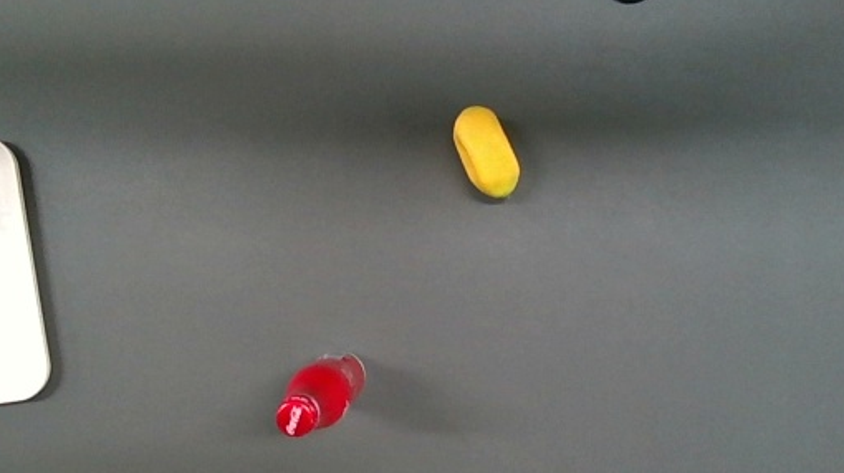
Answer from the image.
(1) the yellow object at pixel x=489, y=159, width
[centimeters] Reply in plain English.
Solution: Something like 4.6cm.
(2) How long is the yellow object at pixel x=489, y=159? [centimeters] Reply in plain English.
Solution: Roughly 8.6cm.
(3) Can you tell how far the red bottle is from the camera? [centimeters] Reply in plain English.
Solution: Somewhere near 50.5cm.
